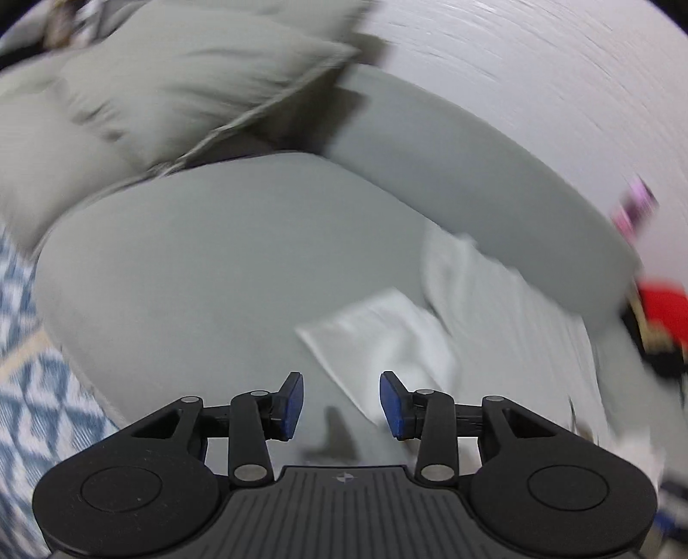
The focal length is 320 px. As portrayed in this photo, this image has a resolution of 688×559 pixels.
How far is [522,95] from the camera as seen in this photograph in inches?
21.58

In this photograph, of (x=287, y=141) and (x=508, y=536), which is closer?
(x=508, y=536)

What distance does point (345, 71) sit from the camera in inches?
23.55

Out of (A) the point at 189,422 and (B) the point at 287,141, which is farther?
(B) the point at 287,141

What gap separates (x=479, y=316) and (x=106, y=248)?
17.95 inches

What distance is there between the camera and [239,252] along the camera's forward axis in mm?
320

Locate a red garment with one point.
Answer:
(662, 301)

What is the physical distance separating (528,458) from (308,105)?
75.7 cm

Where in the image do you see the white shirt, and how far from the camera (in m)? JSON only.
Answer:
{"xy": [387, 331], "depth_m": 0.321}

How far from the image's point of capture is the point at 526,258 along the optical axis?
0.584 meters

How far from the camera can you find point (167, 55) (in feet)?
1.278

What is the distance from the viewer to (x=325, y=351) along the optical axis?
27.2cm

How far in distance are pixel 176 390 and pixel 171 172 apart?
1.174 ft

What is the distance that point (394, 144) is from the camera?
61.0 cm

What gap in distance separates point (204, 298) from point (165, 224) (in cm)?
11.9

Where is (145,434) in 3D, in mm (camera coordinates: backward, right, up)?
(-71, -56, -36)

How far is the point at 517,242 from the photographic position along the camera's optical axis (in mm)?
583

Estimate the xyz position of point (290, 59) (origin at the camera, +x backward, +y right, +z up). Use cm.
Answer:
(-45.0, -10.6, 43.8)

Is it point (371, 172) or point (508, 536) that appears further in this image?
point (371, 172)
